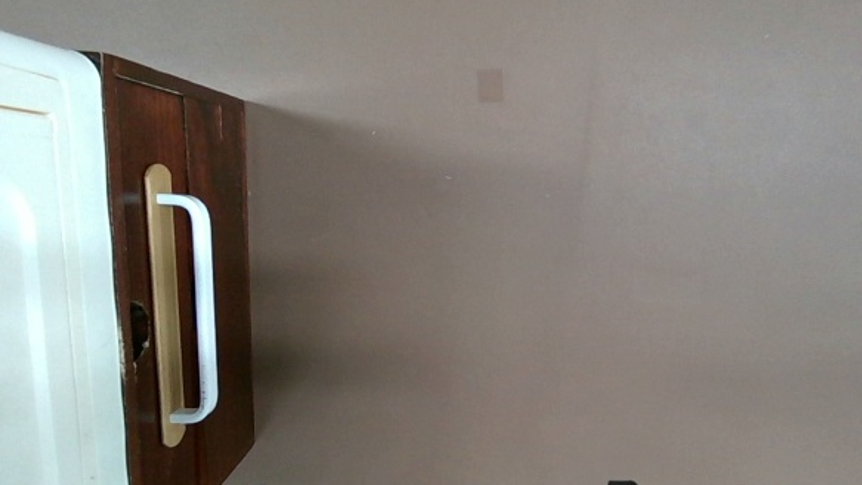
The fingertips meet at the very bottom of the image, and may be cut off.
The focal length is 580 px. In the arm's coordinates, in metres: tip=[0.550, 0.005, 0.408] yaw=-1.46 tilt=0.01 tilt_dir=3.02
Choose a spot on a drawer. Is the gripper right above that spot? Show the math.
Drawer: at (187, 302)
Where the gripper would land: (463, 262)
Offset right in the image ≈ -0.206 m
Offset up in the image ≈ -0.010 m
Image right, in the arm's axes = (cos(yaw), sin(yaw)) = (cos(-1.46), sin(-1.46)) = (0.111, -0.994)
Image up, in the arm's axes = (-sin(yaw), cos(yaw)) = (0.994, 0.111)
Move = offset right * image right + offset up * image up = -0.206 * (0.111, -0.994) + (-0.010) * (0.994, 0.111) = (-0.033, 0.204) m
Goal = tip + move = (0.550, 0.005) + (-0.033, 0.204) = (0.517, 0.209) m
Distance to move = sqrt((-0.033)^2 + 0.204^2) = 0.207 m
Lined up (within 0.02 m)? 0.207 >= 0.02, so no
